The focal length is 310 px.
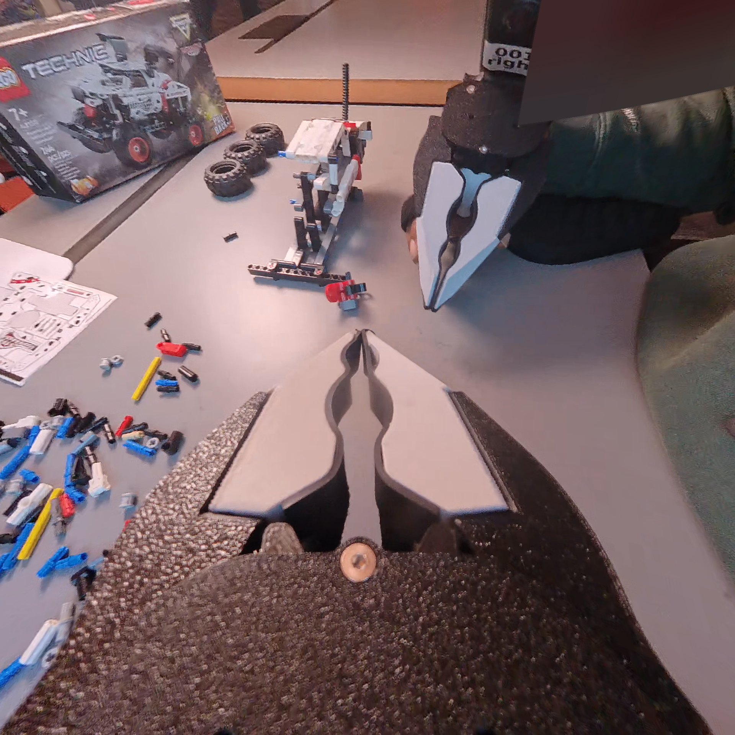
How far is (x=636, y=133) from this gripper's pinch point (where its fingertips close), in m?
0.322

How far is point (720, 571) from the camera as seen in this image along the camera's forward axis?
16.4cm

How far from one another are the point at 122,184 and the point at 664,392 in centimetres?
64.9

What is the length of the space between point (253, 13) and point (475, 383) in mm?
4265

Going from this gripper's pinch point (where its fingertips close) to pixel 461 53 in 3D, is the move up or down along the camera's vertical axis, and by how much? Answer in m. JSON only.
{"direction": "up", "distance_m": 0.571}

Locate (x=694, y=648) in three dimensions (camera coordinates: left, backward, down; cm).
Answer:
(-15.7, -14.8, 13.5)

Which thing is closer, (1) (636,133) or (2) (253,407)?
(2) (253,407)

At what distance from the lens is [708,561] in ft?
0.545

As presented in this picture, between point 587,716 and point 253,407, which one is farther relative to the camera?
point 253,407

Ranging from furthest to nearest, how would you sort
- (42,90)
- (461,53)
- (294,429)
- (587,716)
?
(461,53)
(42,90)
(294,429)
(587,716)

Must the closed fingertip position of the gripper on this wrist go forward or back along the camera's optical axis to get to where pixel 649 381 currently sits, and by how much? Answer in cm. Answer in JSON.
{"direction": "forward", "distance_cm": 6.8}

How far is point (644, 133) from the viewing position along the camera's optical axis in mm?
268

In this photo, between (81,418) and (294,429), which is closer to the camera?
(294,429)

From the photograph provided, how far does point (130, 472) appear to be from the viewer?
20.9 centimetres

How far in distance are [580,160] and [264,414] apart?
14.10 inches

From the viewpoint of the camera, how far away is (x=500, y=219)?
0.214 meters

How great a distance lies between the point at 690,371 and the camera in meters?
0.192

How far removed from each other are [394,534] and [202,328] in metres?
0.234

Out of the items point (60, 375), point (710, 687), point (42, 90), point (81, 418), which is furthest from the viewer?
point (42, 90)

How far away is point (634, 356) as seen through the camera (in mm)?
240

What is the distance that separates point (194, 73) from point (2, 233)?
326 millimetres

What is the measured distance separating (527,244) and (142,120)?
0.517 metres

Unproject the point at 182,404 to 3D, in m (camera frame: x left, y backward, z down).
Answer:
(0.142, -0.237, 0.029)

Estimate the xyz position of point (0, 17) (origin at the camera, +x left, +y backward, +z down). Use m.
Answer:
(1.434, -1.207, -1.371)

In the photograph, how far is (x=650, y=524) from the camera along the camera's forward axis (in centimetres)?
17.7

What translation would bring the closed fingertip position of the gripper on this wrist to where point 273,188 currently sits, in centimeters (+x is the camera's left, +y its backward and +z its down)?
(12.4, -25.5, -22.3)

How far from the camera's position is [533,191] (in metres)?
0.212
